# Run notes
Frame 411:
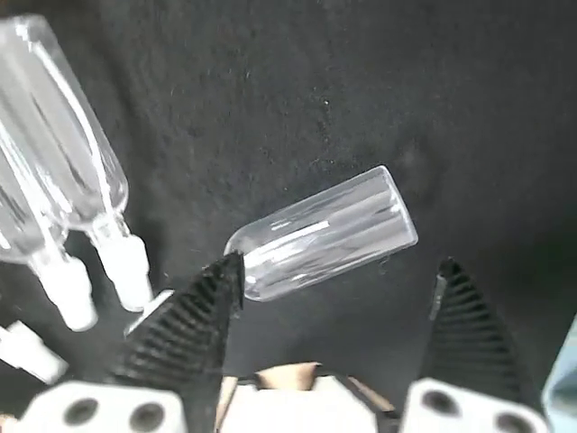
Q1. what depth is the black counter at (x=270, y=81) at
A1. 19.8 cm

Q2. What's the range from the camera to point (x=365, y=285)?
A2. 24.1 cm

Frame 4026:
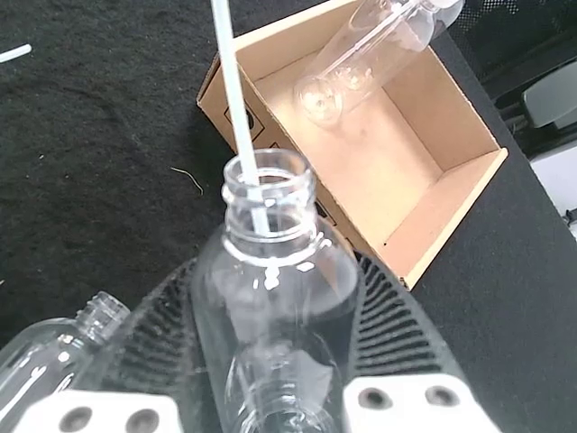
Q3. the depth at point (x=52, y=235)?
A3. 19.1 cm

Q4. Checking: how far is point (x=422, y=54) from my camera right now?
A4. 30.6 cm

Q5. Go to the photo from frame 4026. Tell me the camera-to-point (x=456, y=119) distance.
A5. 31.9 cm

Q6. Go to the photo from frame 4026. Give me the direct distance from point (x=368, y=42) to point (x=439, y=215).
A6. 11.9 cm

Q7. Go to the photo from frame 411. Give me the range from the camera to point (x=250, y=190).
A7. 22.1 cm

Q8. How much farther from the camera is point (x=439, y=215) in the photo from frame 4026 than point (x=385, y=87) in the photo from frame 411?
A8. 7.6 cm

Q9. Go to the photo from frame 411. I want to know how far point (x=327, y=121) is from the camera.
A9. 20.4 cm

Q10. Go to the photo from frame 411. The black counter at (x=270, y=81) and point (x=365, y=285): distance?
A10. 12.7 cm

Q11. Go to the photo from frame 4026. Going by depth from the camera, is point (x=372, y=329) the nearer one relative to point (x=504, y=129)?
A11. yes

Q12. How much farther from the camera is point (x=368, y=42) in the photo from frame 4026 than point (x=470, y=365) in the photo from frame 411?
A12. 17.0 cm

